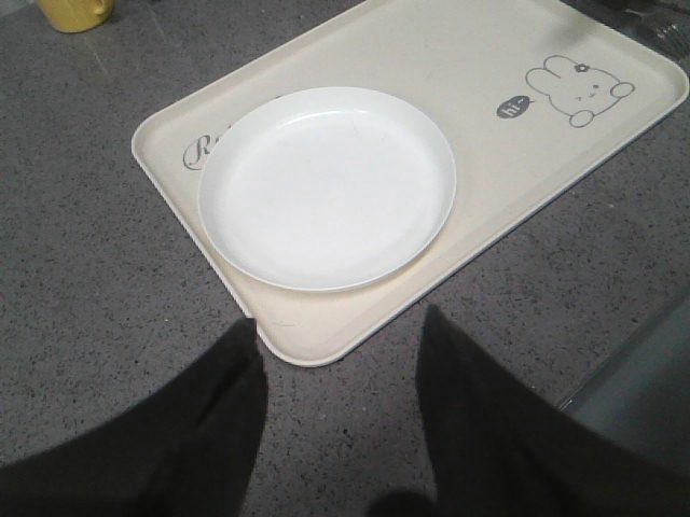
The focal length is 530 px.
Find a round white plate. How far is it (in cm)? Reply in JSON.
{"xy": [327, 189], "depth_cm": 38.9}
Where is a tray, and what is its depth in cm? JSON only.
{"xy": [535, 92], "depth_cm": 42.5}
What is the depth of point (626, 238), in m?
0.346
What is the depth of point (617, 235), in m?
0.348
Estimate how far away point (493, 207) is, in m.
0.368
